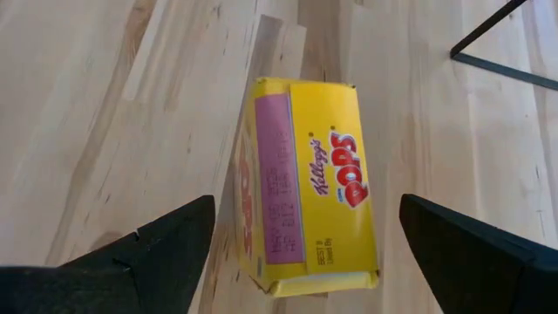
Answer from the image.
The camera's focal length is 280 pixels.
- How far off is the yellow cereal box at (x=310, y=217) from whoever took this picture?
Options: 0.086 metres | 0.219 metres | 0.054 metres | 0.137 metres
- 0.086 metres
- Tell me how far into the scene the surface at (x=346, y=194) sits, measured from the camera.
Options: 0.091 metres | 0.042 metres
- 0.091 metres
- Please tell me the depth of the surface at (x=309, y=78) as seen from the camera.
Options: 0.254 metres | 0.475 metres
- 0.254 metres
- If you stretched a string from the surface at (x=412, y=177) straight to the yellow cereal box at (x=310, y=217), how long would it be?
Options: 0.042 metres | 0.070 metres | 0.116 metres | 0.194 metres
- 0.194 metres
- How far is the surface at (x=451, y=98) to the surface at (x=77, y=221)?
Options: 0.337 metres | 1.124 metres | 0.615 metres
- 0.337 metres
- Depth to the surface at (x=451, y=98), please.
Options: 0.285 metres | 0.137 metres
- 0.285 metres
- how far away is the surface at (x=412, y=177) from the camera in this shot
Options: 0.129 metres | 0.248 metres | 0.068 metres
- 0.248 metres
